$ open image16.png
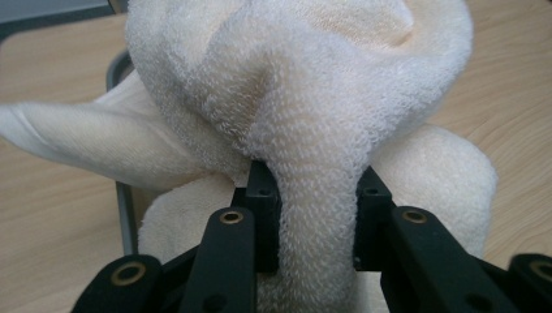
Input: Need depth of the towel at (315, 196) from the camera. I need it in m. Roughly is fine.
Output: 0.08 metres.
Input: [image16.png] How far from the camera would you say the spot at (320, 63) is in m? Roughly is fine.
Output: 0.09 metres.
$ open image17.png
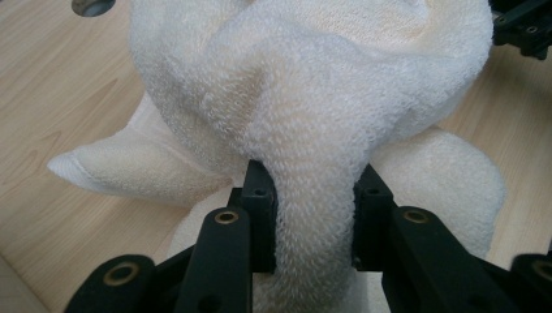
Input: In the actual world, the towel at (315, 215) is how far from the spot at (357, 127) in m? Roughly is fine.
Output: 0.03 metres.
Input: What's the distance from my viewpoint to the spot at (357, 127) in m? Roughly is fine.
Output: 0.08 metres.
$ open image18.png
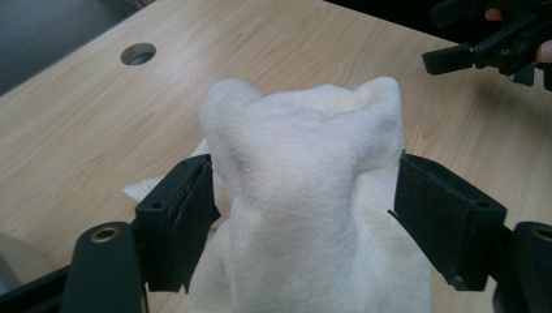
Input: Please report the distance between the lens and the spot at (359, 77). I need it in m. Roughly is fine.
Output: 0.35 metres.
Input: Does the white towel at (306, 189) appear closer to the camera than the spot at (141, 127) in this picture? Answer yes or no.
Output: Yes.
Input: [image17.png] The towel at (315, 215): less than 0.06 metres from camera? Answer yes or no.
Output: No.
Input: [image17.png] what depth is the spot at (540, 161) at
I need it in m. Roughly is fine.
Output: 0.25 metres.
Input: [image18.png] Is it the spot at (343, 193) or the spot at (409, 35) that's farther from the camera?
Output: The spot at (409, 35).
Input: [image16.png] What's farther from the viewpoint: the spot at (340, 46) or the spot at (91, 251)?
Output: The spot at (91, 251).
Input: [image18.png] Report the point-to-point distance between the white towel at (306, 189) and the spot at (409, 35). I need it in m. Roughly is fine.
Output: 0.33 metres.
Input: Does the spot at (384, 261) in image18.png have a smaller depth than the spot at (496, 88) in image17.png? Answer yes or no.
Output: Yes.
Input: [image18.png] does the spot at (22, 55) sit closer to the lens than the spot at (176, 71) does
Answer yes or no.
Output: No.
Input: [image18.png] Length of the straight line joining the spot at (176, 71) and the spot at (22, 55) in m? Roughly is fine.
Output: 1.52 metres.
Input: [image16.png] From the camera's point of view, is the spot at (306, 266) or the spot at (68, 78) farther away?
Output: The spot at (68, 78).
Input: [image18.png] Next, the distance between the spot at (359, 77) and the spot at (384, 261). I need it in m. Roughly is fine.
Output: 0.23 metres.
